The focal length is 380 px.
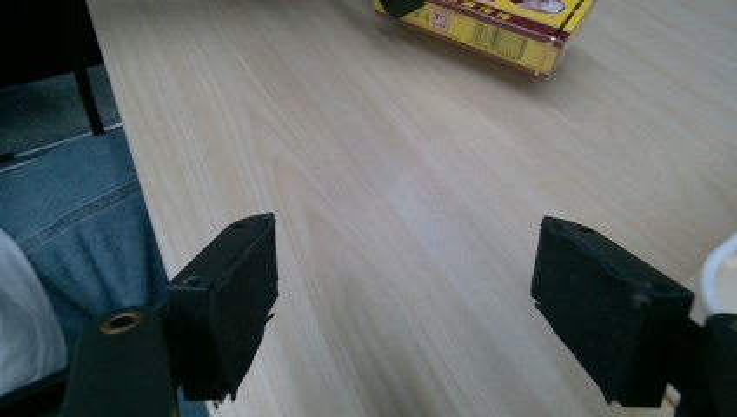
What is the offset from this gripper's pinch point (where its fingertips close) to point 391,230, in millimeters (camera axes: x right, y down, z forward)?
(3, 4, 68)

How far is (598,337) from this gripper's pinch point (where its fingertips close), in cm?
5.6

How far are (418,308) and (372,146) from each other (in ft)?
0.308

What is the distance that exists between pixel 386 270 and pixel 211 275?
0.354ft

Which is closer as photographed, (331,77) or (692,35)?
(331,77)

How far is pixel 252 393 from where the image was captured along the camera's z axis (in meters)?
0.141

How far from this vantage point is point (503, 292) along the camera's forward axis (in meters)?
0.162

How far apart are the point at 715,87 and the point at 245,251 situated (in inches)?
11.89

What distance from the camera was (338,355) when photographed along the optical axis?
0.148 metres

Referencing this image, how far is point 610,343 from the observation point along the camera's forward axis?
0.232 ft

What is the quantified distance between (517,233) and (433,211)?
0.040 m

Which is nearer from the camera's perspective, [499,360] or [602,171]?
[499,360]

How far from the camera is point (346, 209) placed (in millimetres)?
187

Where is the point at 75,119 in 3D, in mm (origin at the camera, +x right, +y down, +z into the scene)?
(-897, -274, 1149)

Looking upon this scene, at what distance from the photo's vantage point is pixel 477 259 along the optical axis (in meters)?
0.171

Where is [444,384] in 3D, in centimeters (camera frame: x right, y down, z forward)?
(2.9, 6.6, 14.2)

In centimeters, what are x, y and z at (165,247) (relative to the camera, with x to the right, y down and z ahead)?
(-9.4, 1.8, 17.6)

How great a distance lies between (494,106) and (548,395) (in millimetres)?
159

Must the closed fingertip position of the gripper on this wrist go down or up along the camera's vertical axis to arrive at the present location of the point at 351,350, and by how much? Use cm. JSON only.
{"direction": "down", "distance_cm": 5.0}

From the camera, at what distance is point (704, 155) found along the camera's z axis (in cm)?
20.5

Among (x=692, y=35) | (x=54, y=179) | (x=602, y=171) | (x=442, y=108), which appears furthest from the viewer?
(x=54, y=179)

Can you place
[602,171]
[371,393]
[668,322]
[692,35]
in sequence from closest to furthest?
1. [668,322]
2. [371,393]
3. [602,171]
4. [692,35]

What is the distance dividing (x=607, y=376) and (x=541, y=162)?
151 mm

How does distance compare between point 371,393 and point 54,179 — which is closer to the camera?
point 371,393

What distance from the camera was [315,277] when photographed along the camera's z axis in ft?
0.548

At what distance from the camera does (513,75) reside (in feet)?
0.803

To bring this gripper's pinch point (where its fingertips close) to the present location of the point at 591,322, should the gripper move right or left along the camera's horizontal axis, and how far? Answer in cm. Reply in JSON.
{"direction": "right", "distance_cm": 3.7}
